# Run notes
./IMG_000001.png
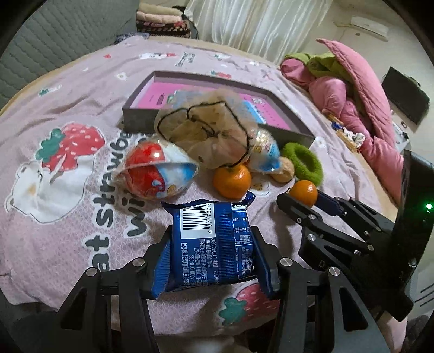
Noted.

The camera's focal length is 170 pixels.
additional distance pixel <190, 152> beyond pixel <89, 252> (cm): 6.3
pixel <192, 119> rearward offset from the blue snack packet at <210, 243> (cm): 6.6
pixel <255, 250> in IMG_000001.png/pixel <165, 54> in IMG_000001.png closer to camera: pixel <255, 250> in IMG_000001.png
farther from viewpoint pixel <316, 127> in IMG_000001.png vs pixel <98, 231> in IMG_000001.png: pixel <316, 127> in IMG_000001.png
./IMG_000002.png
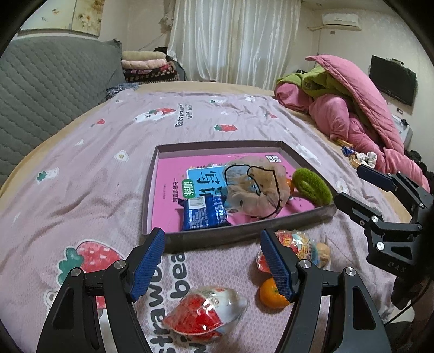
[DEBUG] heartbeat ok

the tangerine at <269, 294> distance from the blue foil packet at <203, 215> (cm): 12.0
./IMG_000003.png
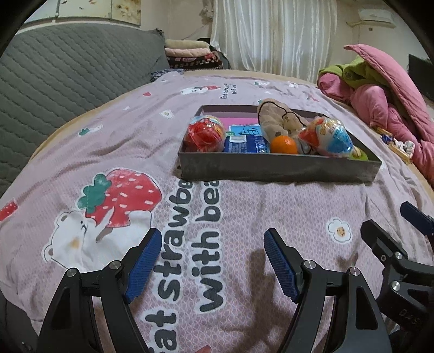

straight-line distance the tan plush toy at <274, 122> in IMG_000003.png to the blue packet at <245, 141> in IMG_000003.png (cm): 5.9
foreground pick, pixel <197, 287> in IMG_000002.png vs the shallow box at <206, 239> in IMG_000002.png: pixel <197, 287> in IMG_000002.png
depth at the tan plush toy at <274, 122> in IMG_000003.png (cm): 21.5
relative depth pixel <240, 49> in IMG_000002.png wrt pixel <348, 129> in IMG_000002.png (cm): 152.7
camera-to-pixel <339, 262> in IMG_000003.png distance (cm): 11.0
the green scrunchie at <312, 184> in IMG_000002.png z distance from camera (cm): 21.1
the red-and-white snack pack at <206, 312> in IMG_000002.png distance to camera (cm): 10.2
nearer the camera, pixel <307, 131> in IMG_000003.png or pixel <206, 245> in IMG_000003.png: pixel <206, 245> in IMG_000003.png
